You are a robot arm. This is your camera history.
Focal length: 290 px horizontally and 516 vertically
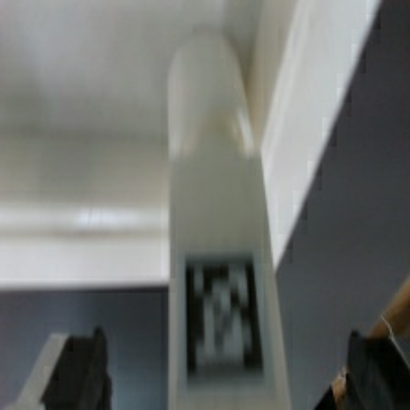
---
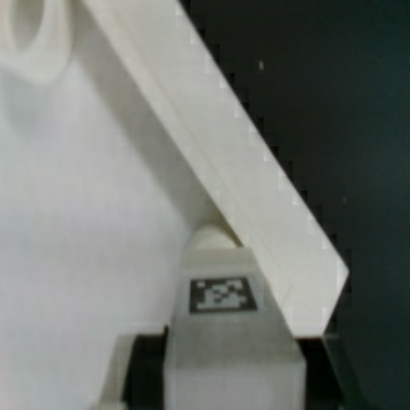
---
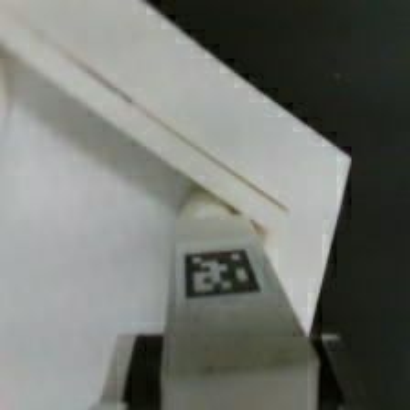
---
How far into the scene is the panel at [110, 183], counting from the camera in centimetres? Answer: 13.9 cm
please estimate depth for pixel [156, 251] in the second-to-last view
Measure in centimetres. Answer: 15.8 cm
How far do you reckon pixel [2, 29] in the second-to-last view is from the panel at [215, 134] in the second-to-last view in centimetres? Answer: 9.9 cm
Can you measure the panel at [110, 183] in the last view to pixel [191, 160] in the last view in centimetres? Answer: 4.7 cm
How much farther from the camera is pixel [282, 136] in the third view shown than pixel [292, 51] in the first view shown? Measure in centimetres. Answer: 2.0 cm
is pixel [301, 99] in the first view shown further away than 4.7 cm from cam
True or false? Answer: True
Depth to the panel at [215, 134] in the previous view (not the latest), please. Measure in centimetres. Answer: 13.1 cm
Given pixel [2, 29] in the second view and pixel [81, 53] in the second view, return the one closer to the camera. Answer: Pixel [2, 29] in the second view
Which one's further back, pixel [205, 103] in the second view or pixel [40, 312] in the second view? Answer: Pixel [40, 312] in the second view
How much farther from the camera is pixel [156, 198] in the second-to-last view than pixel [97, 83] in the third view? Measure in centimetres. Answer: 4.8 cm
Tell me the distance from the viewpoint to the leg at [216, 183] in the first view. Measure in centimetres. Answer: 9.4 cm
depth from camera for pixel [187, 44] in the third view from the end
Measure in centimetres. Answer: 11.9 cm
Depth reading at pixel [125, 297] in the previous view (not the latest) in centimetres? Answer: 15.8 cm
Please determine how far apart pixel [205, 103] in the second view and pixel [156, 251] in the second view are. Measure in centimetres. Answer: 5.6 cm
